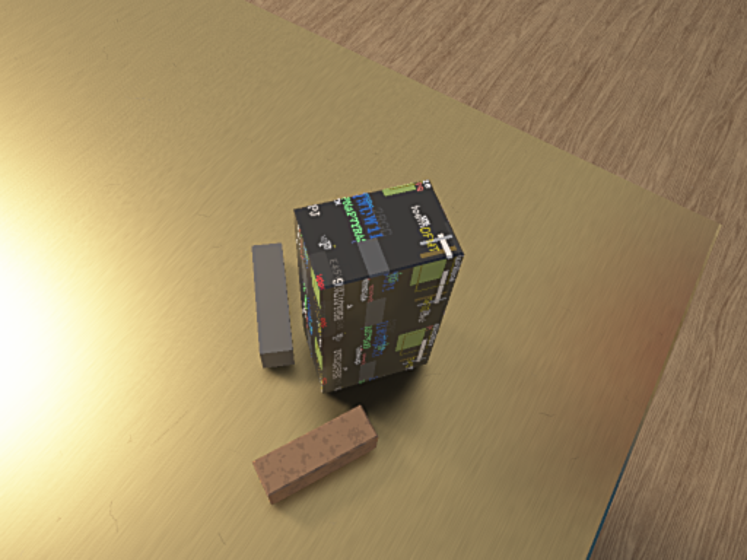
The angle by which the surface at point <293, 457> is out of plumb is 90°.
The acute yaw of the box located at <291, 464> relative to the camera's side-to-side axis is 29°.
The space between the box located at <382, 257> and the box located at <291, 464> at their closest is 0.6 inches.
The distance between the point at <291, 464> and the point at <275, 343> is 2.3 inches.
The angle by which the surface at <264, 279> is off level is 0°.
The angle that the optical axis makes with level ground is 59°.
